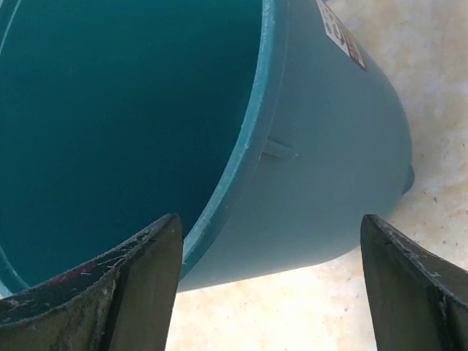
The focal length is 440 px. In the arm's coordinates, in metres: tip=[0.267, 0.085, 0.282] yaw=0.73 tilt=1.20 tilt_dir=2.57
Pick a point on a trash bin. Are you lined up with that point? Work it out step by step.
Trash bin: at (182, 93)
Where the gripper would land if lowered vertically: (449, 252)
Offset right in the picture ≈ -0.185 m
Offset up in the picture ≈ 0.136 m
Picture right, in the arm's axes = (cos(yaw), sin(yaw)) = (cos(0.73), sin(0.73)) = (0.745, 0.667)
Picture up, in the arm's axes = (-sin(yaw), cos(yaw)) = (-0.667, 0.745)
Move = offset right × picture right + offset up × picture up = -0.185 × (0.745, 0.667) + 0.136 × (-0.667, 0.745) = (-0.229, -0.022) m
Target = tip + move = (0.267, 0.085) + (-0.229, -0.022) = (0.038, 0.063) m
Distance to move = √((-0.229)² + (-0.022)²) = 0.230 m
Lined up (within 0.02 m)? 0.230 ≥ 0.02, so no
